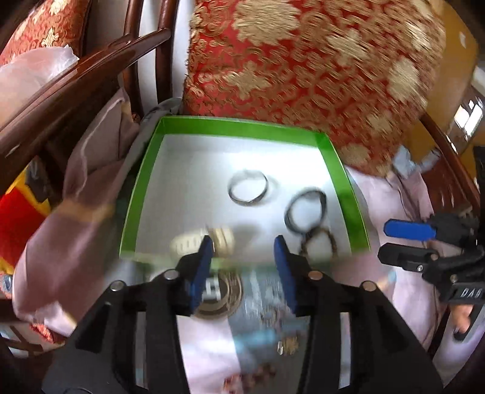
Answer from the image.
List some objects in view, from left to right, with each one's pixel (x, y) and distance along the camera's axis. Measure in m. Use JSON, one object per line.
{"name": "green and white box", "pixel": [188, 164], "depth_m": 0.292}
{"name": "beige plastic object", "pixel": [222, 238], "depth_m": 0.179}
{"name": "black ring", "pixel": [244, 175], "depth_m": 0.297}
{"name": "black ring", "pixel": [308, 194], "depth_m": 0.276}
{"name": "brown bracelet", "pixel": [314, 232], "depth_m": 0.255}

